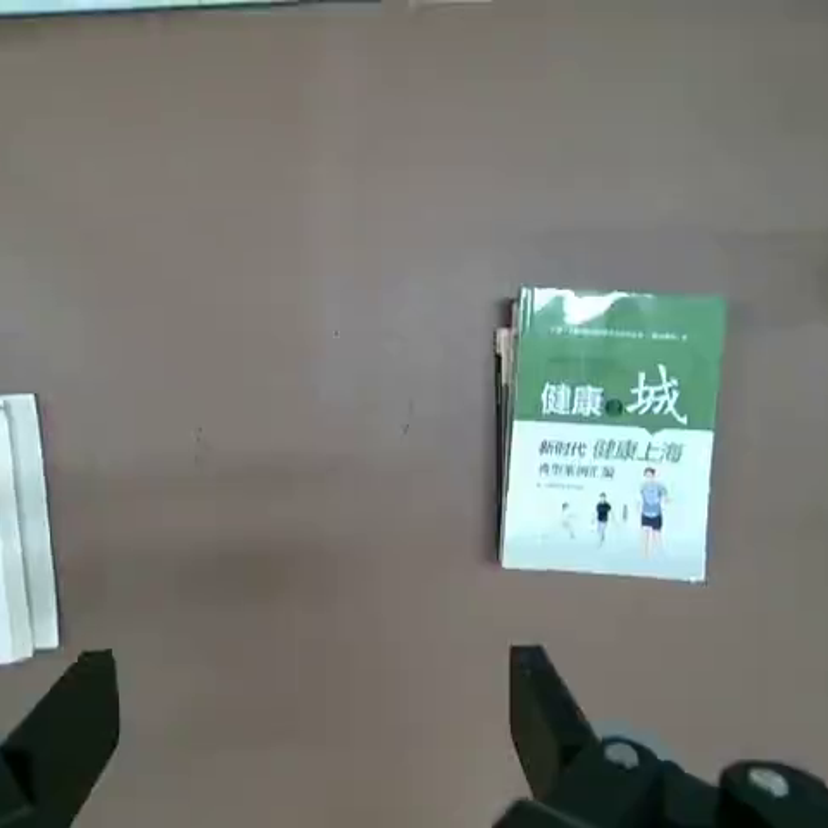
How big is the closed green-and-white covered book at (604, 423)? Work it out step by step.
Actual span ≈ 24.2 cm
Edges: (593, 573), (614, 290)
Apparent span = √((614 - 593)² + (573 - 290)²) = 284 px
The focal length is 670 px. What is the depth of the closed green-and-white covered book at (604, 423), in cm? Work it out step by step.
Depth = focal length · actual span / apparent span = 670 · 24.2 / 284 = 57.1 cm
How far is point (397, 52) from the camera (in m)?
0.591
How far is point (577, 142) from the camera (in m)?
0.592
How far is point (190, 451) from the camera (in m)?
0.613
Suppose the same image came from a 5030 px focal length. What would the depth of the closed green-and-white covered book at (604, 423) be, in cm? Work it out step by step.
Depth = focal length · actual span / apparent span = 5030 · 24.2 / 284 = 428.6 cm
